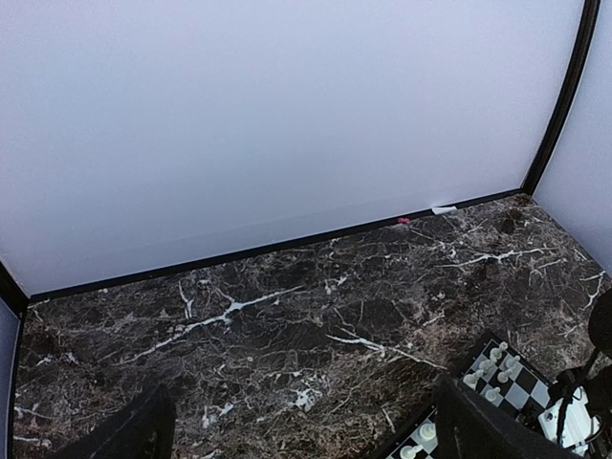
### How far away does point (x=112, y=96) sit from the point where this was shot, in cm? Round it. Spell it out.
Thirty-two centimetres

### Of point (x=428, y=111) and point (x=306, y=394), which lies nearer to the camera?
Point (x=306, y=394)

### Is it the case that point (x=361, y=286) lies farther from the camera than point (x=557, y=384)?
Yes

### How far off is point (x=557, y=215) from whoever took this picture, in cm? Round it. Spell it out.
Sixty-nine centimetres

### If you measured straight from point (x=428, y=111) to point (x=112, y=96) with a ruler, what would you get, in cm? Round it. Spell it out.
Forty-seven centimetres

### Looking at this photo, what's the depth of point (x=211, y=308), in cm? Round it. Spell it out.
Forty-four centimetres

